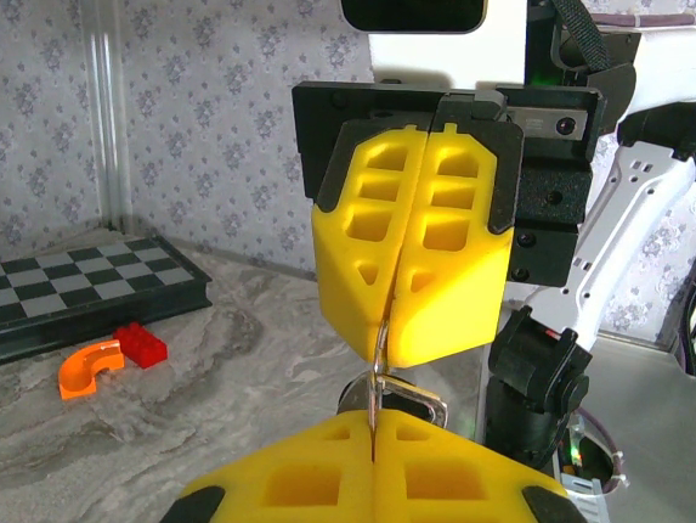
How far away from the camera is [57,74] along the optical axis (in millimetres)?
779

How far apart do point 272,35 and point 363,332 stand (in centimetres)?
75.1

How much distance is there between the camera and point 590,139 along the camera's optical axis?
0.150 meters

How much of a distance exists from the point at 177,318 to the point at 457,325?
601 millimetres

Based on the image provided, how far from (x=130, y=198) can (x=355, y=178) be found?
0.931m

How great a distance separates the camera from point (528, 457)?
468mm

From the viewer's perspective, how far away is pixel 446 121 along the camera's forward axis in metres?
0.135

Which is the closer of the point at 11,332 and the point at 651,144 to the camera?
the point at 651,144

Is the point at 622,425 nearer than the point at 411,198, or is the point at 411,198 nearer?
the point at 411,198

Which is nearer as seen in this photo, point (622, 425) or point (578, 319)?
point (578, 319)

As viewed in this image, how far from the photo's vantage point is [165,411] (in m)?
0.493

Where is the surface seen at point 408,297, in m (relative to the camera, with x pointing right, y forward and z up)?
(0.013, 0.104, -0.008)

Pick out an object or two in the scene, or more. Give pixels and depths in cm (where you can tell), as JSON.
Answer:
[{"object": "orange curved block", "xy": [89, 370], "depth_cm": 51.8}, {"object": "thin wire keyring", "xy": [380, 355]}, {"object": "chessboard", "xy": [79, 291], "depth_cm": 60.6}, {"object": "red brick", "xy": [140, 343], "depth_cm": 55.8}]

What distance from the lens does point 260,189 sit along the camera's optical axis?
0.852m

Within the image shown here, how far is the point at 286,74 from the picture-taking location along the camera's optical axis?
2.509 feet

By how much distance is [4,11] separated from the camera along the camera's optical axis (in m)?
0.681

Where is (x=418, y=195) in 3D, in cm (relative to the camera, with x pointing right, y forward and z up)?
(1.8, 12.0, 1.7)

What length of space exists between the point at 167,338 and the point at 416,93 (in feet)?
1.778
